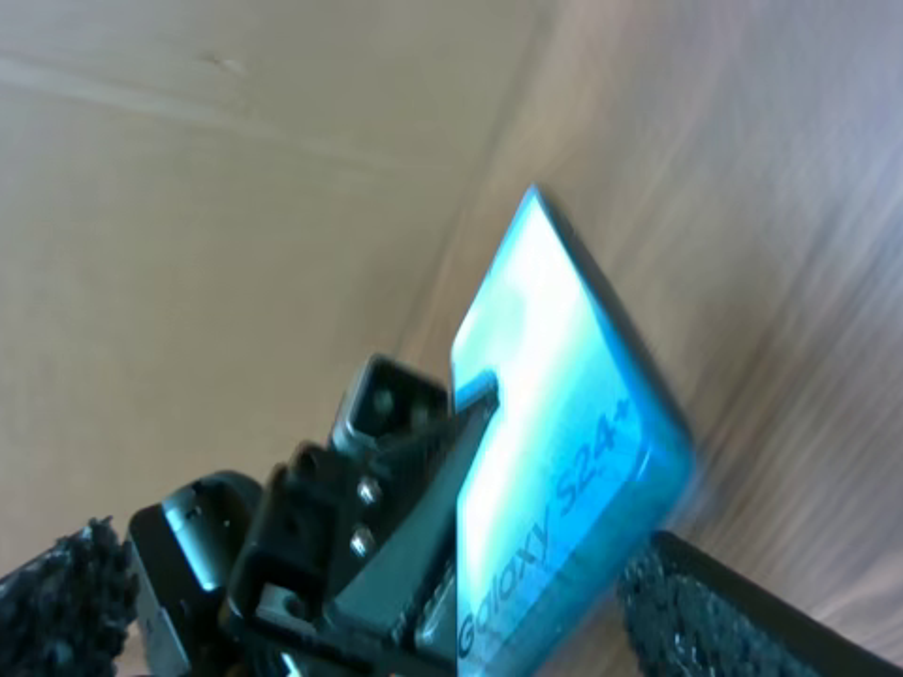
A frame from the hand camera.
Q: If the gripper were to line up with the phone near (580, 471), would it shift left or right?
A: right
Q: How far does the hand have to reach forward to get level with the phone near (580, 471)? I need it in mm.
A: 16mm
